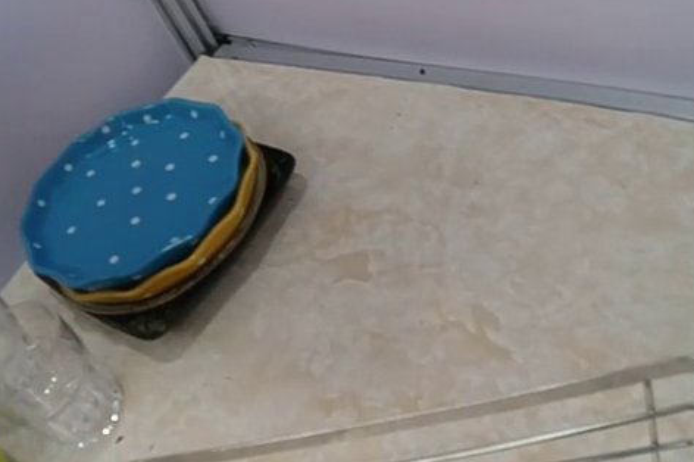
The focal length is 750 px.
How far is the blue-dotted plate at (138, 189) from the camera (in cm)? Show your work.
True size ~ 19.5 cm
Edge pixels: (26, 250), (241, 139)
Size in the image = sqrt((241 - 26)**2 + (250 - 139)**2) = 242 px
Depth = focal length * true size / size in the image = 750 * 19.5 / 242 = 60.4 cm
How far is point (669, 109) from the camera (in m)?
0.539
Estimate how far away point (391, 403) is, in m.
0.459
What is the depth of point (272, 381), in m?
0.500
